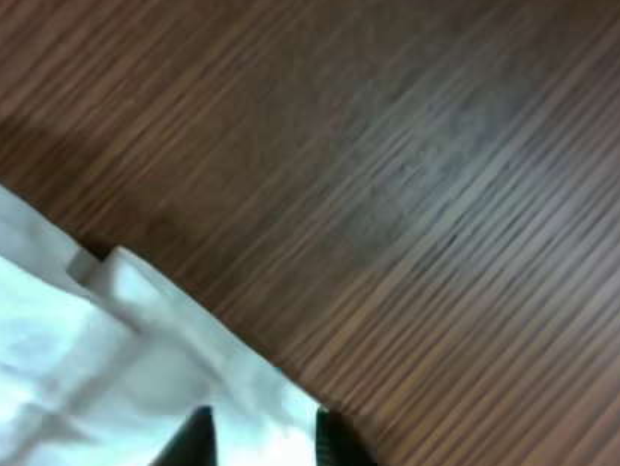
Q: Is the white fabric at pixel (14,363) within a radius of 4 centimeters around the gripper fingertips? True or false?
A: False.
